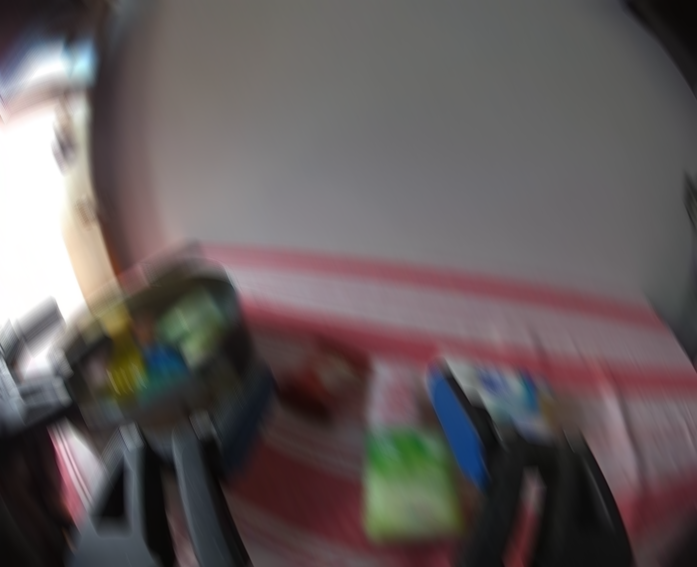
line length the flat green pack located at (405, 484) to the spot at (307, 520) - 6.7 centimeters
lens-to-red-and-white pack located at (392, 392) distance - 18.7 centimeters
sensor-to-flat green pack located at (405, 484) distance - 12.2 centimeters
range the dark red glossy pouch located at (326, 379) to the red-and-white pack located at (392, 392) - 5.2 centimeters
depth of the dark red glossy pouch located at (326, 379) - 20.2 centimeters
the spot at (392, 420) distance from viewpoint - 16.7 centimeters
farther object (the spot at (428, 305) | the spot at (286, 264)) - the spot at (286, 264)
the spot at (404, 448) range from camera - 14.3 centimeters
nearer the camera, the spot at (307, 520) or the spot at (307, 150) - the spot at (307, 520)
